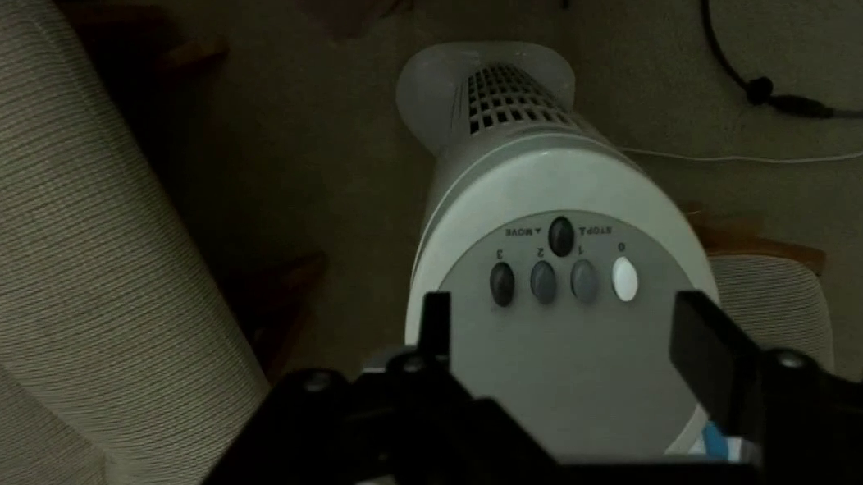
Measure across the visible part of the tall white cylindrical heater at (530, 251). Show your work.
Actual span ~ 12.4 cm
Edge pixels: (416, 256), (701, 246)
Span in pixels = sqrt((701 - 416)**2 + (256 - 246)**2) = 285 px
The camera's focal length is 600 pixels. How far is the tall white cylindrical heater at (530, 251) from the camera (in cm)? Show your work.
Distance from the camera = focal length * actual span / span in pixels = 600 * 12.4 / 285 = 26.1 cm
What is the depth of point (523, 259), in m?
0.263
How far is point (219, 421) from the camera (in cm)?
60.8
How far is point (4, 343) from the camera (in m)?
0.580
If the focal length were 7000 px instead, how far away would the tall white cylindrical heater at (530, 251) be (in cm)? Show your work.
Distance from the camera = focal length * actual span / span in pixels = 7000 * 12.4 / 285 = 304.6 cm
